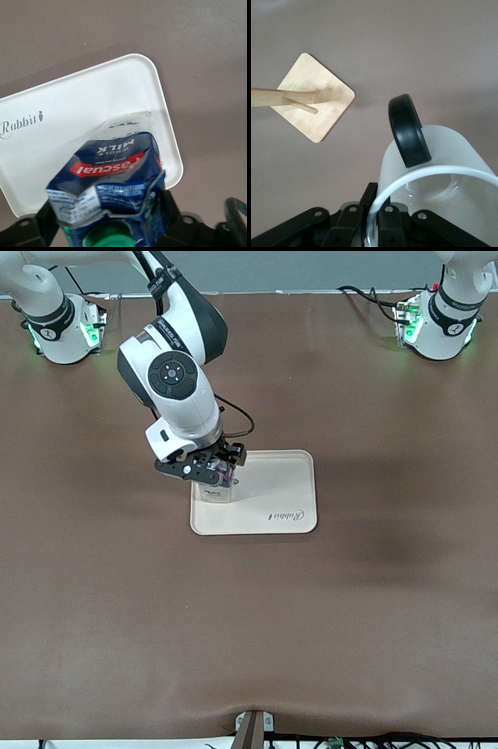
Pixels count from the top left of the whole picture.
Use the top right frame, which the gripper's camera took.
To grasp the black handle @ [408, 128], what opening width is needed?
17mm
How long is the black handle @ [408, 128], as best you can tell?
44mm
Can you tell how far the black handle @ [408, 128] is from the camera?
113mm
